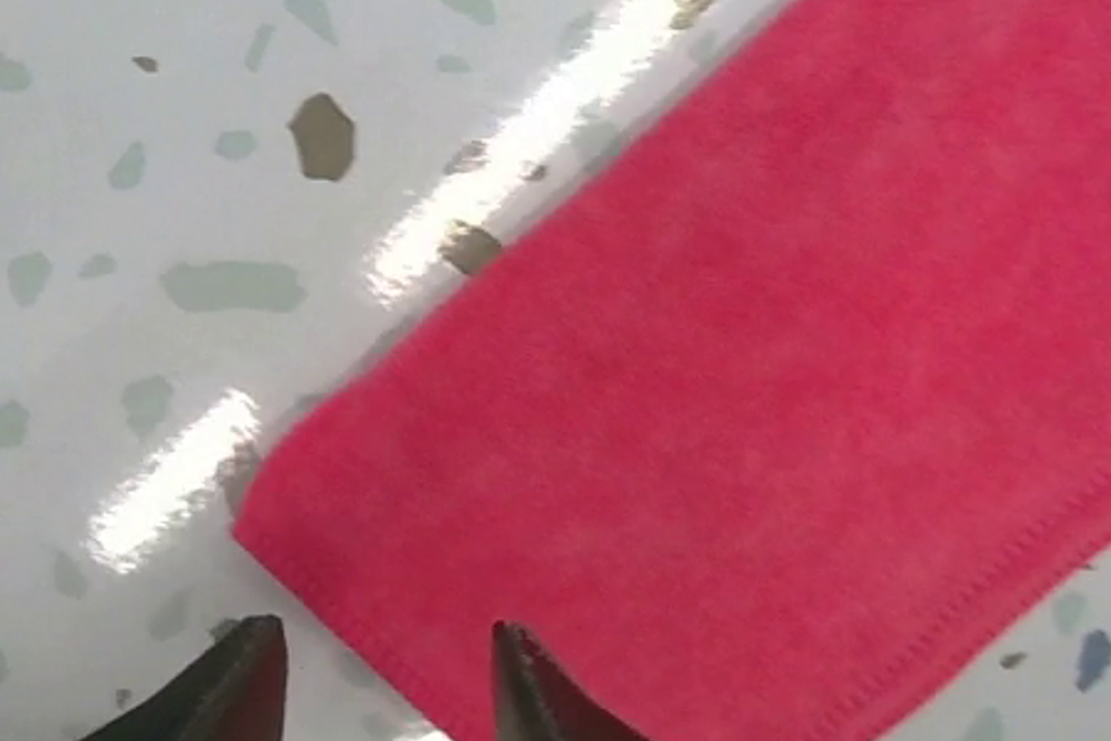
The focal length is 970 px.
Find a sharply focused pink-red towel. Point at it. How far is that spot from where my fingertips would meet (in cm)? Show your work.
Where the fingertips would meet: at (384, 639), depth ≈ 14.8 cm
Sharply focused pink-red towel: at (843, 371), depth ≈ 22.7 cm
Forward = object depth - fingertip depth = 22.7 - 14.8 = 7.9 cm
Right of the fingertips ≈ 10.4 cm
Down from the fingertips ≈ -5.0 cm
Distance = √(forward² + right² + down²) = √(7.9² + 10.4² + (-5.0)²) = 14.0 cm
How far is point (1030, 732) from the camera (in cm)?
24.3
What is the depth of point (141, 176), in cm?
21.4
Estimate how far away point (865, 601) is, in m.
0.23
